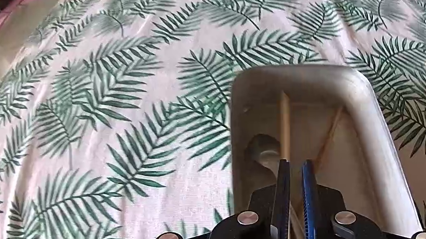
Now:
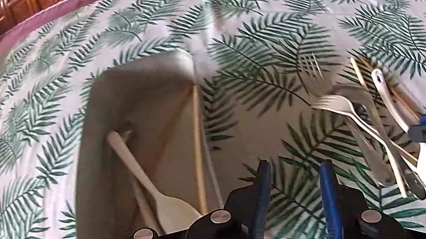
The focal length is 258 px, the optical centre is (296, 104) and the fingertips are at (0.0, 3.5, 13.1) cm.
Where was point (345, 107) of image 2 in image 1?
out of view
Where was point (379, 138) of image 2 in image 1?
out of view
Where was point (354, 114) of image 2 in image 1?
out of view
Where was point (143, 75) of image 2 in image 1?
[294, 84]
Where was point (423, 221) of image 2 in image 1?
out of view
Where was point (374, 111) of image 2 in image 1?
out of view
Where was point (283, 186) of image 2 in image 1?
out of view
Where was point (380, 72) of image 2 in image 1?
out of view
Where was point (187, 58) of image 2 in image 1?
[356, 79]
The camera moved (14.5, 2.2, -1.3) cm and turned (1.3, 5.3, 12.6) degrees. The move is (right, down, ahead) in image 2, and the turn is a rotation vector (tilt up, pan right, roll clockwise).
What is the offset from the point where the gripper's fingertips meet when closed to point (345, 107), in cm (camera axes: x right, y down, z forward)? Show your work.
Same point in image 1: out of view, so can't triangulate
Depth ≈ 25.5 cm
Right of the camera ≈ 5.0 cm
Down from the camera ≈ 0.4 cm
Offset = (right, down, depth) - fingertips = (5.0, 0.4, 25.5) - (0.0, 3.5, 13.1) = (5.0, -3.1, 12.4) cm
If I closed now, would that point be between the fingertips? no
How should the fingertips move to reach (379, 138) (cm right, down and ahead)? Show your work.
Same point in image 1: out of view, so can't triangulate
Depth ≈ 24.8 cm
Right of the camera ≈ 8.4 cm
Down from the camera ≈ 3.4 cm
Offset = (right, down, depth) - fingertips = (8.4, 3.4, 24.8) - (0.0, 3.5, 13.1) = (8.4, -0.1, 11.7) cm
If I closed now, would that point be between the fingertips? no
